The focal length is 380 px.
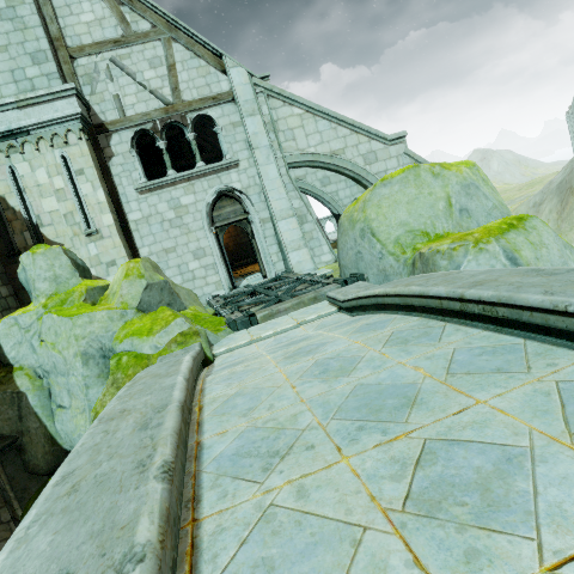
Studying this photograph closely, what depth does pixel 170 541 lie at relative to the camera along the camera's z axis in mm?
1510

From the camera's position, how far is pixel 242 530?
1803mm

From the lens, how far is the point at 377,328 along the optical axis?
14.3 feet

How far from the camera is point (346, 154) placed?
1322cm

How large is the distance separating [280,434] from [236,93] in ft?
39.6

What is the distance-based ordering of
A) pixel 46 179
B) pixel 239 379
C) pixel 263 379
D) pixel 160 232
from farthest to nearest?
1. pixel 160 232
2. pixel 46 179
3. pixel 239 379
4. pixel 263 379

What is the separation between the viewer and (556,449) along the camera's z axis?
5.76 ft

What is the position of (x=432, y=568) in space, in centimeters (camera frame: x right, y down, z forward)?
(49, 96, 138)

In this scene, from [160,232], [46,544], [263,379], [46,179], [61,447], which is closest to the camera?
[46,544]

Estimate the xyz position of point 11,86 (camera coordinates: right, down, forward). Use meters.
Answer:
(-7.87, -5.73, 10.27)

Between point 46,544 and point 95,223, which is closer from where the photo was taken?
point 46,544

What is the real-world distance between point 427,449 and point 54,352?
7.15 meters

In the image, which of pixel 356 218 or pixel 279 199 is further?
pixel 279 199

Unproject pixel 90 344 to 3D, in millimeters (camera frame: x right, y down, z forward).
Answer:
(-3564, 1033, 6779)

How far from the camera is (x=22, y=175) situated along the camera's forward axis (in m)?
10.3

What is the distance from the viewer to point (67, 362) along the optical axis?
6.79 metres

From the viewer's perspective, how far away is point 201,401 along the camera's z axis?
3692 millimetres

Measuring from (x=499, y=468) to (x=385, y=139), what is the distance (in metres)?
13.3

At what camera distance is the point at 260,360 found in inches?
185

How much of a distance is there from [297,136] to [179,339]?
8.97m

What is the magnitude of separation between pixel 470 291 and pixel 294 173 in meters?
15.5

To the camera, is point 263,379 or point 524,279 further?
point 263,379

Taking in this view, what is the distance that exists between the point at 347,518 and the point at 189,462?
1.27m
